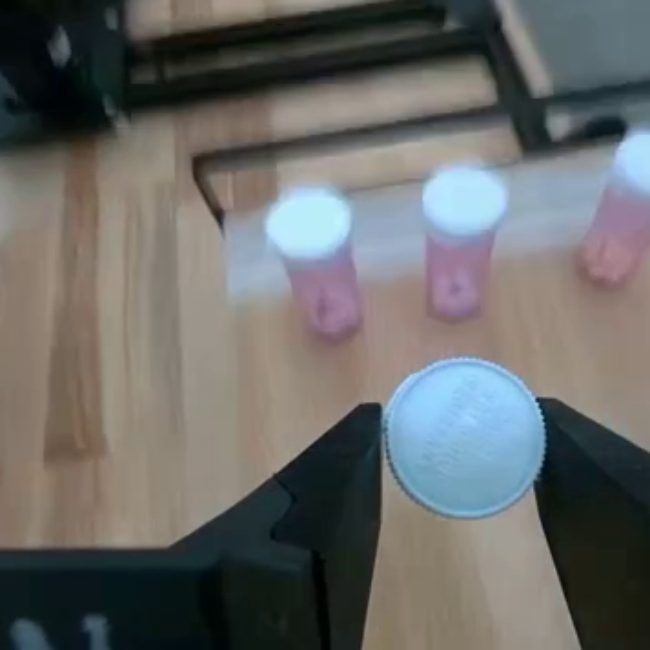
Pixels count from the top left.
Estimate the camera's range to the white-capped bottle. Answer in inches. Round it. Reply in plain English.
4 inches from the camera.

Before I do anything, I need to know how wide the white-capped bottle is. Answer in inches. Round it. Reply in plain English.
1 inch, roughly.

